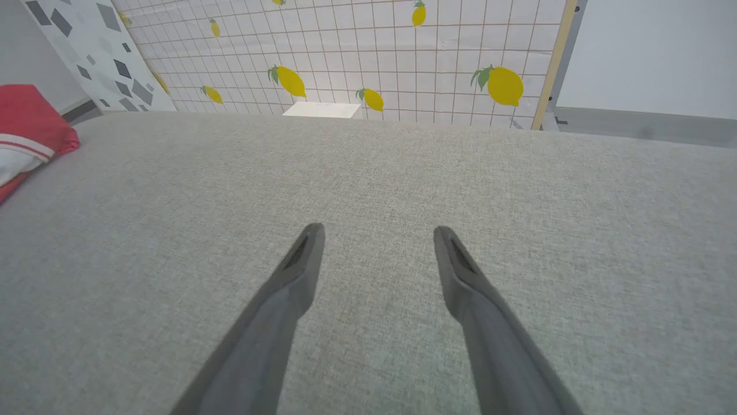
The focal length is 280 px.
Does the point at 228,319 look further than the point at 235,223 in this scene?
No

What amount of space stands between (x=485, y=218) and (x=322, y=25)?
2.406 feet

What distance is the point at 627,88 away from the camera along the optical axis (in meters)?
0.74

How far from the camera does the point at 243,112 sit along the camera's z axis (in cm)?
101.4

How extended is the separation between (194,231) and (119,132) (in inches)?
10.75

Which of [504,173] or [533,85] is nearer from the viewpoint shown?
[504,173]

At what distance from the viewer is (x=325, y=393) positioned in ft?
0.36

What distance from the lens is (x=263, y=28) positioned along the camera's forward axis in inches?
30.01

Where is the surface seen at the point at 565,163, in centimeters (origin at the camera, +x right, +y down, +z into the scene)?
(14.3, -3.0, 20.4)

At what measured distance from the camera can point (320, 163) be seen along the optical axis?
23.1 centimetres

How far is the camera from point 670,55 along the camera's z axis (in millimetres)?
656

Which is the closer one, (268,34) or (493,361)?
(493,361)

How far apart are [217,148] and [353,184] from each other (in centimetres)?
15.5

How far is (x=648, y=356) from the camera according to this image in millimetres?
105

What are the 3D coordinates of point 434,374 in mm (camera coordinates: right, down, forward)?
(26, 66, 111)

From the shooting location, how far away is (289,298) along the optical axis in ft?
0.25

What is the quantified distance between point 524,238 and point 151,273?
0.21m

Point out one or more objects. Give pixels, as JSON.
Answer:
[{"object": "garment", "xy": [29, 133]}]
